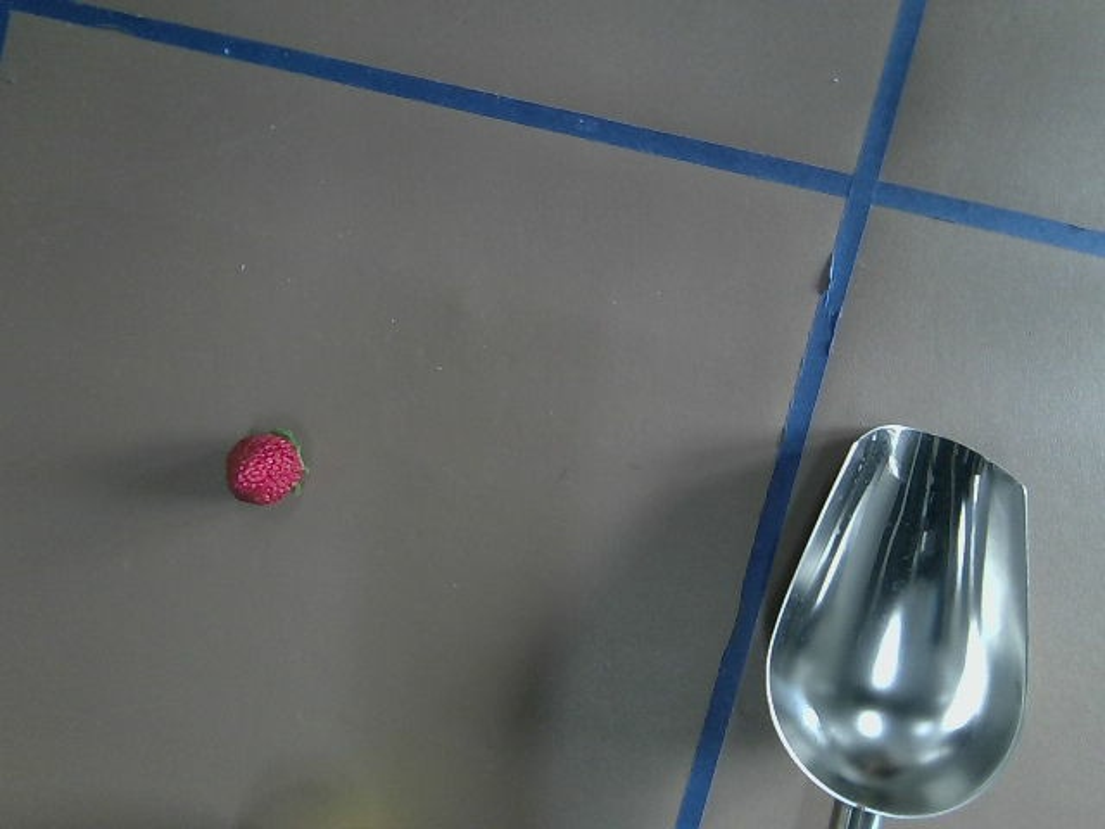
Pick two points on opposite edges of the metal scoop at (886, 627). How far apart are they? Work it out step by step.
Real span ≈ 9.9 cm
Endpoints: (776, 627), (1026, 627)
Span in pixels = 1026 - 776 = 250 px
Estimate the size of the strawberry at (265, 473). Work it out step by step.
Real span ≈ 3.1 cm
Endpoints: (259, 433), (271, 503)
Span in pixels = sqrt((271 - 259)^2 + (503 - 433)^2) = 71 px
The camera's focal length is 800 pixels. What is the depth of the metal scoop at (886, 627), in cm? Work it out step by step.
Depth = focal length * real span / span in pixels = 800 * 9.9 / 250 = 31.7 cm
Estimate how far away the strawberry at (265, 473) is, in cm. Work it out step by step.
Depth = focal length * real span / span in pixels = 800 * 3.1 / 71 = 34.9 cm
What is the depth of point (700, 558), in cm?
35.4
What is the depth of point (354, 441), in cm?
36.6
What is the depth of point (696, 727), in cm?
35.7
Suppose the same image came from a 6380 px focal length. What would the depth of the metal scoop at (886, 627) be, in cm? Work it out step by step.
Depth = focal length * real span / span in pixels = 6380 * 9.9 / 250 = 252.6 cm
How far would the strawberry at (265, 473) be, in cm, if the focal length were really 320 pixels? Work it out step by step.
Depth = focal length * real span / span in pixels = 320 * 3.1 / 71 = 14.0 cm
